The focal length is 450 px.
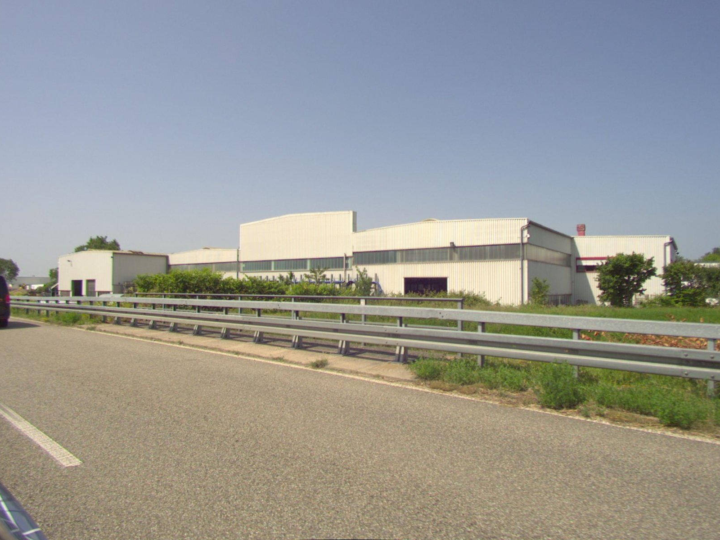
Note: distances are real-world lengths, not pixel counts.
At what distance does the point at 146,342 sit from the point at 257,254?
1987 inches

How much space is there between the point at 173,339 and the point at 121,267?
213 ft

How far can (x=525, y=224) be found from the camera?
40.3 meters

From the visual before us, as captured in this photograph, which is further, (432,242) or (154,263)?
(154,263)

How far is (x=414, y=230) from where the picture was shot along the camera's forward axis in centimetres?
4693

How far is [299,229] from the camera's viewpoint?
56.9 meters

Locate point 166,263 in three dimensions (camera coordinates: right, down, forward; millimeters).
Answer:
(-32522, -1084, 74762)

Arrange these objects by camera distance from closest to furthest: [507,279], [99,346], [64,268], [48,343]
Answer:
[99,346] → [48,343] → [507,279] → [64,268]

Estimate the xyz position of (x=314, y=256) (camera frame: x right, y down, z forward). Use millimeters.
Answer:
(-5533, -1609, 55126)

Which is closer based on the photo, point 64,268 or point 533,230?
point 533,230

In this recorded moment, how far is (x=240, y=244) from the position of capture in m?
63.7

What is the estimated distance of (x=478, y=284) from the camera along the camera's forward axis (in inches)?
1680

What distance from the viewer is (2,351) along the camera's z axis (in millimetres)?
11295

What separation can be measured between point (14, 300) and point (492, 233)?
120ft

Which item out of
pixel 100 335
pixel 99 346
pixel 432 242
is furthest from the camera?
pixel 432 242

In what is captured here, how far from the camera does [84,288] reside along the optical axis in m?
73.2

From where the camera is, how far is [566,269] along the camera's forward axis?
172 feet

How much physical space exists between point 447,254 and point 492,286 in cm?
561

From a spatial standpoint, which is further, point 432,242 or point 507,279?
point 432,242

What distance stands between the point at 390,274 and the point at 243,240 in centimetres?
2529

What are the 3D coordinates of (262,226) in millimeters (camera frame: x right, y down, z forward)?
(-13312, -5769, 61059)

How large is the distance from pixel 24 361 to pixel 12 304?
19.0ft

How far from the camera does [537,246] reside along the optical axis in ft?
140
